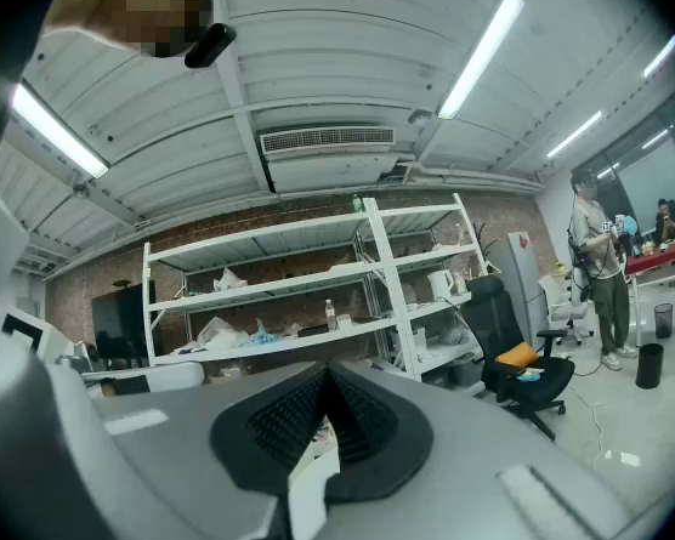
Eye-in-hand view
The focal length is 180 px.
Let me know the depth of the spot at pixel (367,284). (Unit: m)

1.819 m

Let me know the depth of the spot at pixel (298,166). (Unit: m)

1.564 m

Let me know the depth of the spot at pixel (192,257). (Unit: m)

1.354 m

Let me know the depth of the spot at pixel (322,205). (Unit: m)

2.048 m

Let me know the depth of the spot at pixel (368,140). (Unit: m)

1.463 m

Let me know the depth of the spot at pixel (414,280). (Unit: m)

1.972 m

